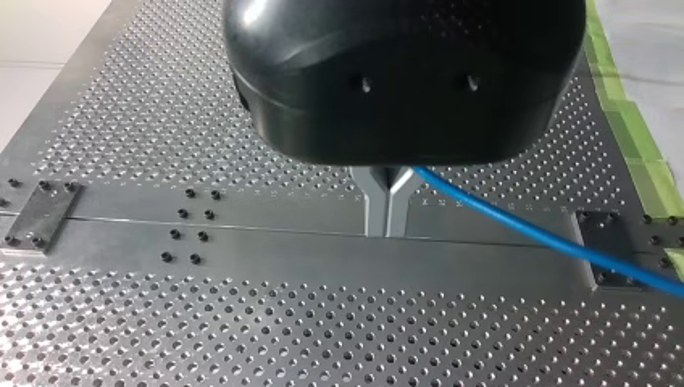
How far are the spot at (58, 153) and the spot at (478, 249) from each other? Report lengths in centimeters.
52.3 cm
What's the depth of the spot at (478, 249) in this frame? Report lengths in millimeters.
534 mm
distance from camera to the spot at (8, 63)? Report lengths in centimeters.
187.5 cm
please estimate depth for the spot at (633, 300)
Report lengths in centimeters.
49.5 cm
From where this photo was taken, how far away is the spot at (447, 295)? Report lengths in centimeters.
49.6 cm
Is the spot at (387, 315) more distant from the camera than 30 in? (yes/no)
No
